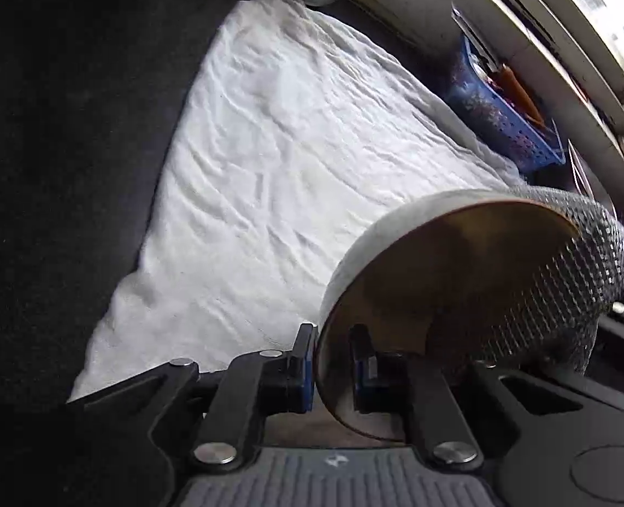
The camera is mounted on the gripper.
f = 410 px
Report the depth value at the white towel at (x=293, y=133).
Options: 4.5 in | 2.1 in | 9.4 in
9.4 in
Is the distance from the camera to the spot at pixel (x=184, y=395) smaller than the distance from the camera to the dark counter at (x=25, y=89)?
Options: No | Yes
Yes
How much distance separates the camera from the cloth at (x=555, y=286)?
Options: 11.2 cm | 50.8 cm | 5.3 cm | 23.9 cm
11.2 cm
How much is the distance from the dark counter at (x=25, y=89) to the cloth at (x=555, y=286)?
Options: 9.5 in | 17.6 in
9.5 in
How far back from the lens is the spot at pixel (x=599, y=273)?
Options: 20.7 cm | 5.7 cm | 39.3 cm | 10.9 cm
10.9 cm
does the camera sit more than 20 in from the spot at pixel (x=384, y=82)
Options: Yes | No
No
